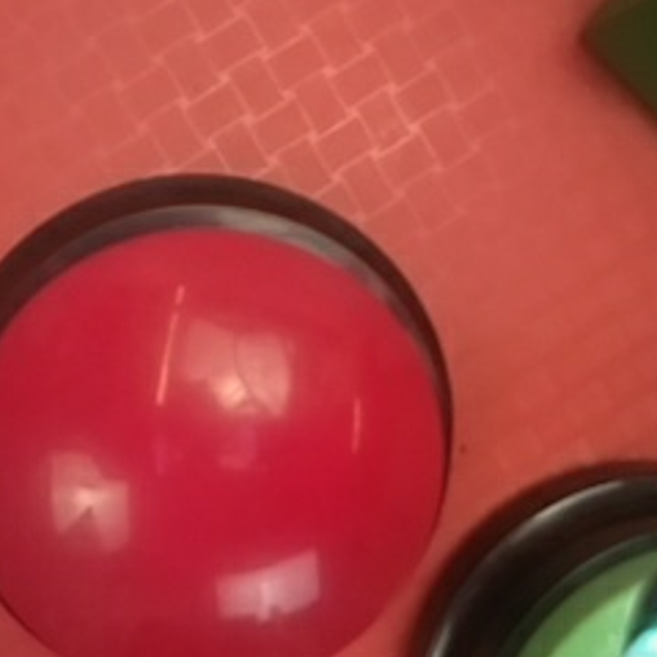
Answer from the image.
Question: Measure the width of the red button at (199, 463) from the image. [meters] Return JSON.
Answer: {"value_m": 0.069}

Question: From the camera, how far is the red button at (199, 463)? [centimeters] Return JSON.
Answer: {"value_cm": 12.6}

